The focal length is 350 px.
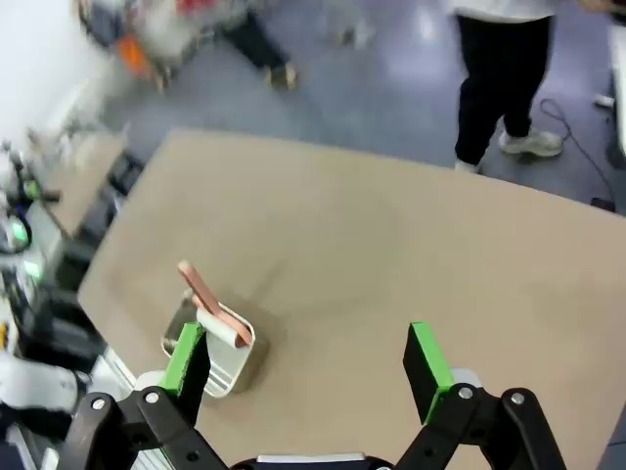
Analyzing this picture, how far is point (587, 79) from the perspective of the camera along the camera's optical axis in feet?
4.269

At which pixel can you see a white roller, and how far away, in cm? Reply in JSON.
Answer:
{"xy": [232, 338], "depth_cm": 52.2}

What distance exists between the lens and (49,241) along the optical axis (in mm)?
1592

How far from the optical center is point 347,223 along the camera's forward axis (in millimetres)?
575

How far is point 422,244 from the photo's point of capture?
0.503m

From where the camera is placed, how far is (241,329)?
1.672ft

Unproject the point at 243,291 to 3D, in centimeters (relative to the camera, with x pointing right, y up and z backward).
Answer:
(-12.4, -8.8, -60.9)

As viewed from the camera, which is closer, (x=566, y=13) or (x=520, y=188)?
(x=520, y=188)

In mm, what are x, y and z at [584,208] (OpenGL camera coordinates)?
(391, 48, -404)

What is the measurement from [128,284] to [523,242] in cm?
82.0

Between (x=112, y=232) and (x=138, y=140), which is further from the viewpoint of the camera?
(x=138, y=140)

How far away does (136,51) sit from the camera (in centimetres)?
329.6

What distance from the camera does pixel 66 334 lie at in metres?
2.044

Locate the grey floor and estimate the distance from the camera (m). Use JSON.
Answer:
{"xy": [373, 69], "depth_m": 2.035}

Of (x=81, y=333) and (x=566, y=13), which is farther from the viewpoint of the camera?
(x=81, y=333)

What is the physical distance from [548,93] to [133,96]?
14.603 feet

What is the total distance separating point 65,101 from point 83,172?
9.538 feet

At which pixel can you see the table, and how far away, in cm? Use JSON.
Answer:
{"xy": [391, 256], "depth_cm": 51.7}

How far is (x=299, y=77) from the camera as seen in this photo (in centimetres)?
233.5

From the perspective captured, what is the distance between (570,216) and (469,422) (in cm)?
46.8

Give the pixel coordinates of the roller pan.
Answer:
(230, 363)
